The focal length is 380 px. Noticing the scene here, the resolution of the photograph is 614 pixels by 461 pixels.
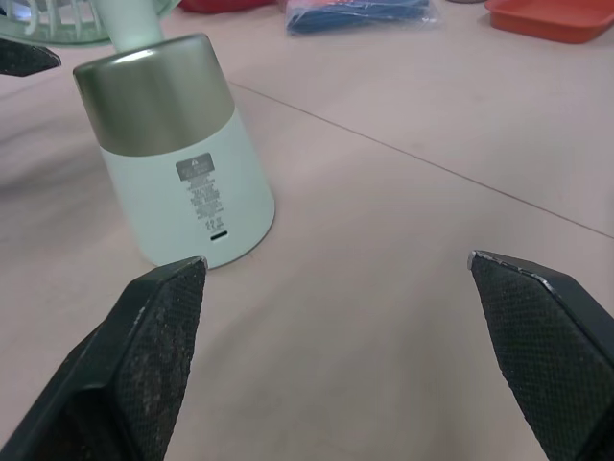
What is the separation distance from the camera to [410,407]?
5.27 inches

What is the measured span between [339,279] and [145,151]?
0.350 ft

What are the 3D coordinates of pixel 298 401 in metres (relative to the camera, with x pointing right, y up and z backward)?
(-0.004, -0.063, -0.145)

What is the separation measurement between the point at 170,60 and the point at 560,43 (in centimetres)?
39.5

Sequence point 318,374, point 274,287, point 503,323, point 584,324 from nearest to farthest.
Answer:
point 584,324, point 503,323, point 318,374, point 274,287

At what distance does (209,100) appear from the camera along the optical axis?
16.9 cm

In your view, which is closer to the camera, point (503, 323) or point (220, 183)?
point (503, 323)

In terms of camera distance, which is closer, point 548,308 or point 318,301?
point 548,308

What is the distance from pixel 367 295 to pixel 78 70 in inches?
6.15

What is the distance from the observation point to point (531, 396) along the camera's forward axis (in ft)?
0.242

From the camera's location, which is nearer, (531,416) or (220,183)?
(531,416)

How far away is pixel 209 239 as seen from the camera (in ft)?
0.624

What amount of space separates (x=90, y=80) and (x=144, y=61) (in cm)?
2.4

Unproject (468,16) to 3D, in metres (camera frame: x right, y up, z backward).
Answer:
(0.187, 0.259, -0.440)

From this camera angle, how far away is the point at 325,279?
0.188 meters

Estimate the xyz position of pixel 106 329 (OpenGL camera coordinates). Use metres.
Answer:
(-0.034, -0.015, -0.063)

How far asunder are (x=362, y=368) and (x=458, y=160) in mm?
161

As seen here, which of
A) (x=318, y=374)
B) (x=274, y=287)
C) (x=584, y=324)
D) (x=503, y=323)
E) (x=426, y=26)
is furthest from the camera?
(x=426, y=26)

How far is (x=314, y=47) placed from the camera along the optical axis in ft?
1.344

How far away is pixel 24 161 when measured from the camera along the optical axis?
28.9cm

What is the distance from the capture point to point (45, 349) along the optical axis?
0.564 ft

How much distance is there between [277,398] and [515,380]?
0.092 meters

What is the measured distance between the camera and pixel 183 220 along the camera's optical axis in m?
0.183
